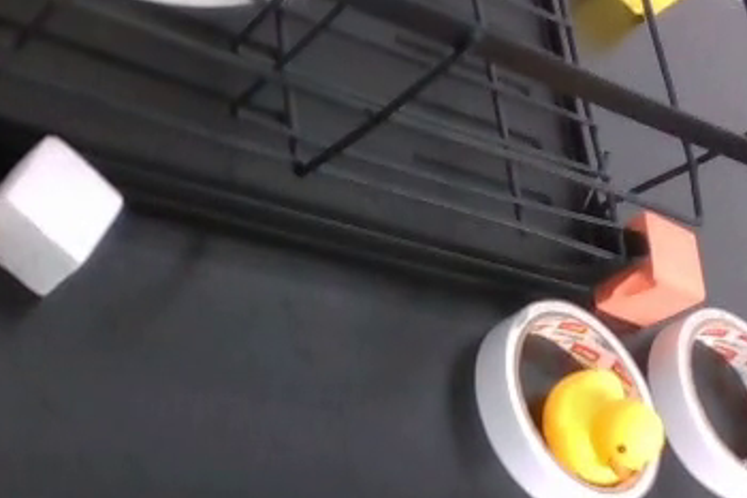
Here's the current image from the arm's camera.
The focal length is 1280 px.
Operator: In comparison with the white cube at <52, 216>, is the yellow duck at <602, 424> positioned left or right in the photo?
Robot: right
Operator: Considering only the image's vertical axis, to reach the yellow duck at <602, 424>, which way does the white cube at <52, 216> need to move?
Robot: down
Operator: Does the white cube at <52, 216> have a width smaller than 16 mm? Reply YES or NO.
Robot: NO
